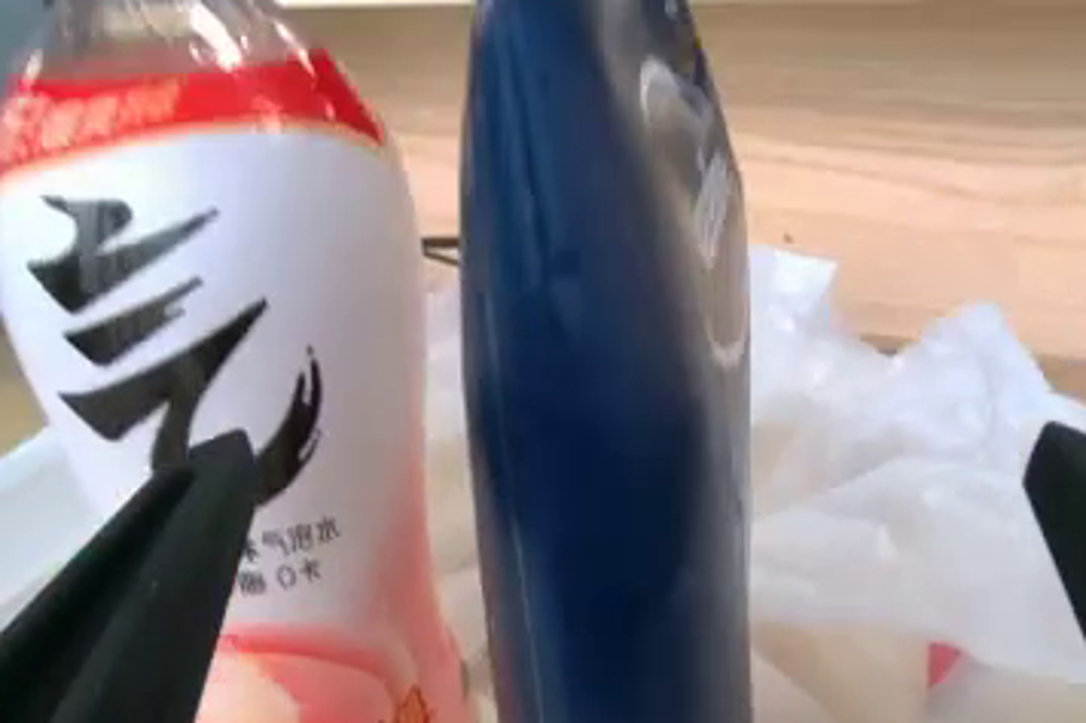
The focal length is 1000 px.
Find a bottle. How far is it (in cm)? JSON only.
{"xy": [196, 193], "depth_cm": 10.8}
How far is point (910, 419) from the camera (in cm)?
18.2
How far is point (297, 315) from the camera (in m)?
0.117
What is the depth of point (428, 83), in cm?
46.6
